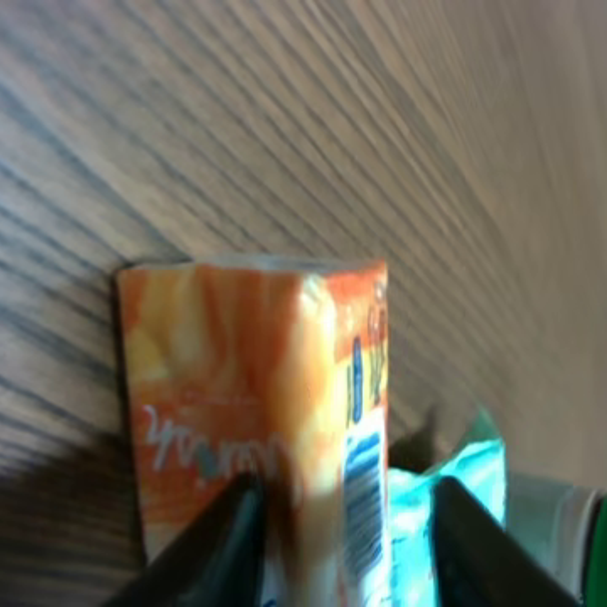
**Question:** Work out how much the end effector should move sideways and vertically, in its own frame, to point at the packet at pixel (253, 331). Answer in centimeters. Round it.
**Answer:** left: 2 cm, up: 3 cm

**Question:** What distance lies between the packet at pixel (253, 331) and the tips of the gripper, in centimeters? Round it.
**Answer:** 3 cm

